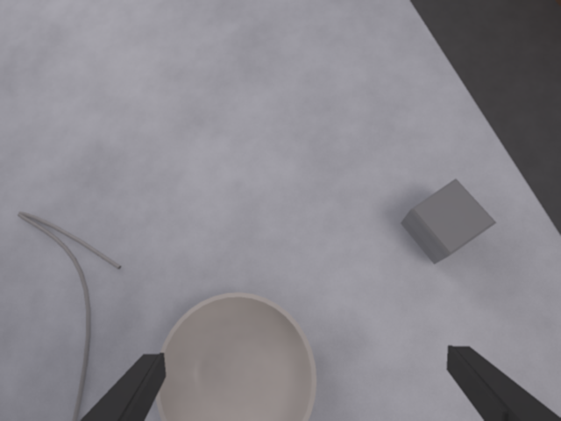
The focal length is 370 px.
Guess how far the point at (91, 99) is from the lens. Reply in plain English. Roughly 35.9 centimetres from the viewpoint.
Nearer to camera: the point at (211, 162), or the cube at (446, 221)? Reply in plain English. Pretty sure it's the cube at (446, 221).
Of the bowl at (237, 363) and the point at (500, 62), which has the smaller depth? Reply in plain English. Closer: the bowl at (237, 363)
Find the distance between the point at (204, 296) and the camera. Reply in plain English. 28.9 centimetres or so.
